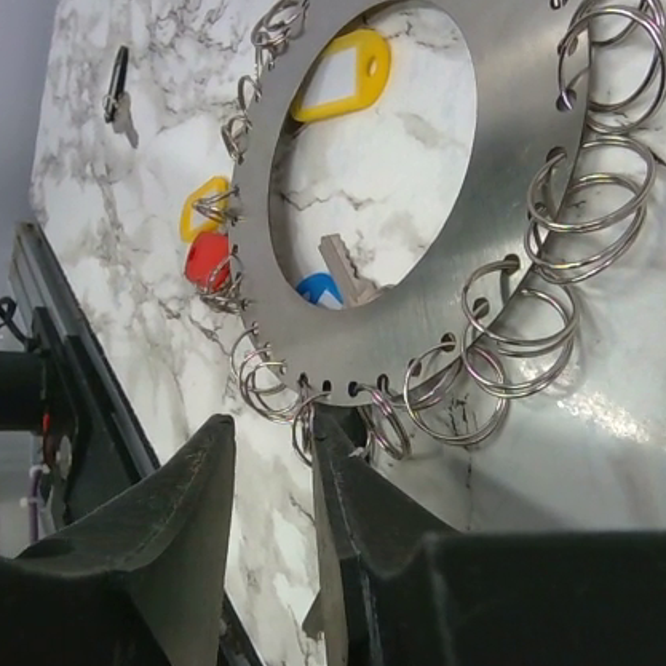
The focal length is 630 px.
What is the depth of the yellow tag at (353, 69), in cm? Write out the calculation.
Real span ≈ 3.2 cm
Opposite edges: (320, 120), (378, 33)
Span in the image = √((378 − 320)² + (120 − 33)²) = 105 px
Depth = focal length × real span ÷ span in the image = 630 × 3.2 ÷ 105 = 19.2 cm
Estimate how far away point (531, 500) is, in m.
0.13
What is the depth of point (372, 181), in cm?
18.3
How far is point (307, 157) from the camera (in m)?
0.21
